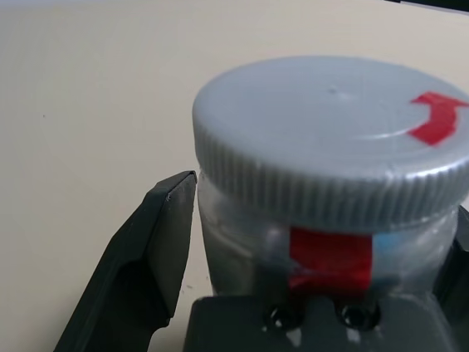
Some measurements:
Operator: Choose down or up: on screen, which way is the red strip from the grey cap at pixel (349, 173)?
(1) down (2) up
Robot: 1
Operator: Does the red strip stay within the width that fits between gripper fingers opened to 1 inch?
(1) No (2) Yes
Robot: 2
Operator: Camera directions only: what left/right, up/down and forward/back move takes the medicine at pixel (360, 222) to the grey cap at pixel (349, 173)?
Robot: left by 0.1 inches, then up by 0.4 inches, then back by 0.1 inches
